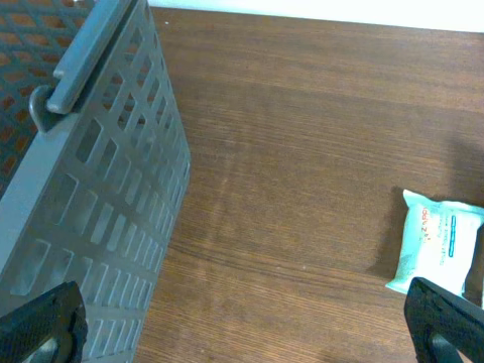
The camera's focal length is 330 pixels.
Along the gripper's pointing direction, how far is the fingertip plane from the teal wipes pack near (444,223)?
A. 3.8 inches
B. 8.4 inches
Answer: B
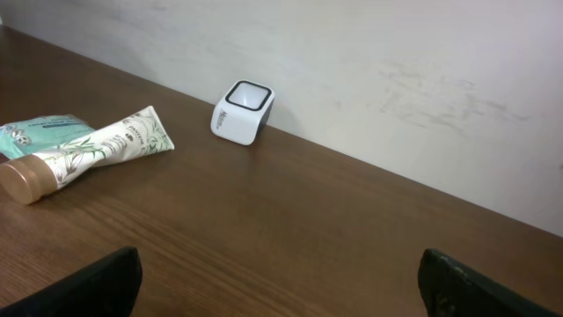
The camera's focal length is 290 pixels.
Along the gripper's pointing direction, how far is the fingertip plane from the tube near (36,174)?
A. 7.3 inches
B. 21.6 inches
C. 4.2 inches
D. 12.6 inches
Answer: A
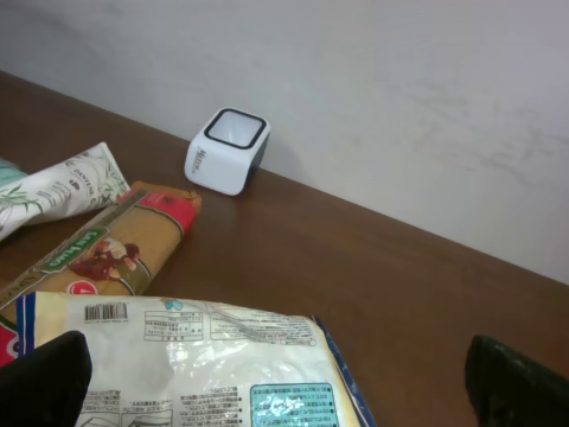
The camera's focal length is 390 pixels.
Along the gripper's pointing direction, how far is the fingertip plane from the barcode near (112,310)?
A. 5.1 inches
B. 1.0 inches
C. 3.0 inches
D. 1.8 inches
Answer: A
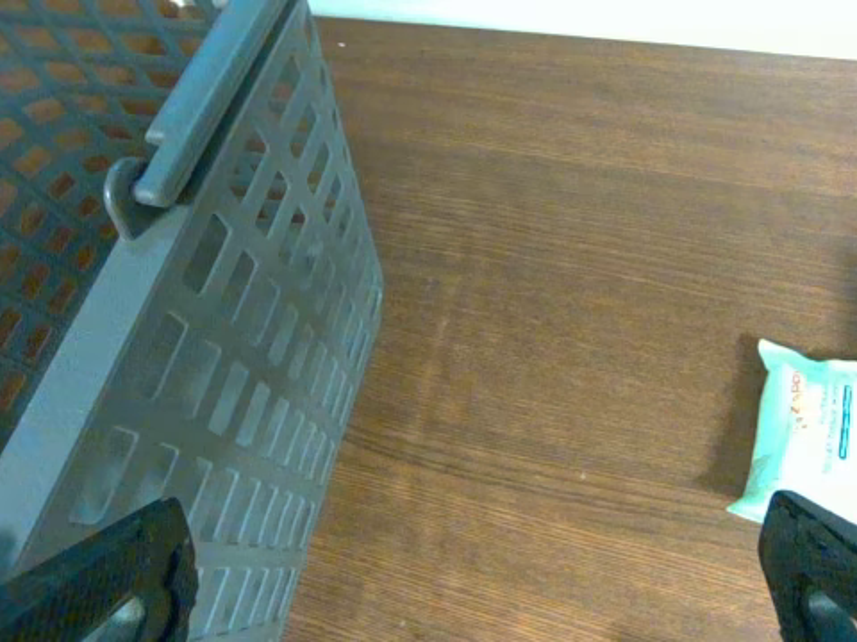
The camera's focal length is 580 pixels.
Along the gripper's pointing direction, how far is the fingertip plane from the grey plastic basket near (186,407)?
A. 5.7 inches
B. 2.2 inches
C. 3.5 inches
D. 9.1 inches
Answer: C
